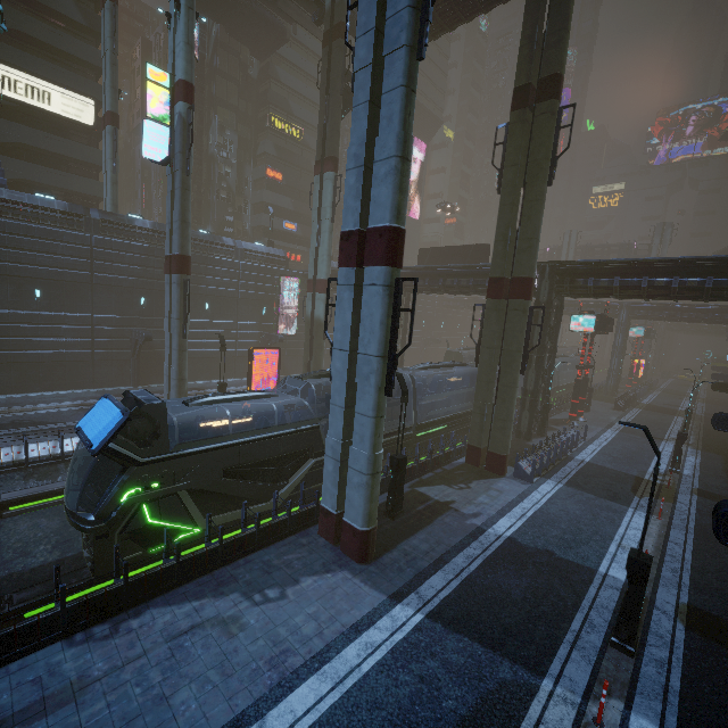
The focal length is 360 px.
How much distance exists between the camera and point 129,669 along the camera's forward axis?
762 cm

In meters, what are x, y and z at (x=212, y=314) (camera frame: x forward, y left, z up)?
(35.28, 14.72, 4.80)

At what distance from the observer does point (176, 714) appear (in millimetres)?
6863

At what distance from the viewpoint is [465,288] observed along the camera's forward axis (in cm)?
2834

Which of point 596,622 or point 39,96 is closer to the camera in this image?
point 596,622

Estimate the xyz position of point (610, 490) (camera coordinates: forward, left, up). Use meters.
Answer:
(18.44, -12.47, -6.42)

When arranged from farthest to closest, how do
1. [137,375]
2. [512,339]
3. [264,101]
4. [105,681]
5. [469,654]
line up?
[264,101] → [137,375] → [512,339] → [469,654] → [105,681]

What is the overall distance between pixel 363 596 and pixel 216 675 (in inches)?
156

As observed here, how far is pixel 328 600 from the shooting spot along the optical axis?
32.5 ft

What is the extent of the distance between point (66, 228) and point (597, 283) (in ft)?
121

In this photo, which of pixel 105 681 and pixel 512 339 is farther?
pixel 512 339

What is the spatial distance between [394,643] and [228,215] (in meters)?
47.9

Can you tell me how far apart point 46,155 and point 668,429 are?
2459 inches

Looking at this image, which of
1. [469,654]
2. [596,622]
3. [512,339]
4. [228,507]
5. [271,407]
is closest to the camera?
[469,654]

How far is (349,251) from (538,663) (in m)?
11.6

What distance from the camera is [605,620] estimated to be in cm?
1006

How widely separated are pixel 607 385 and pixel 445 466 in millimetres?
38869

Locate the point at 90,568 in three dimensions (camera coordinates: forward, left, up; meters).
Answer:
(10.45, 7.85, -5.86)

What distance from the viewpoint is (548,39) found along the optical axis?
1655 centimetres

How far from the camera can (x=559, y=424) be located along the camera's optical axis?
3059 centimetres

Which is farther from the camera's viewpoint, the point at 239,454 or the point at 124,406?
the point at 239,454

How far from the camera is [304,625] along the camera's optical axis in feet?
29.7

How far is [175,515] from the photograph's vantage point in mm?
11344
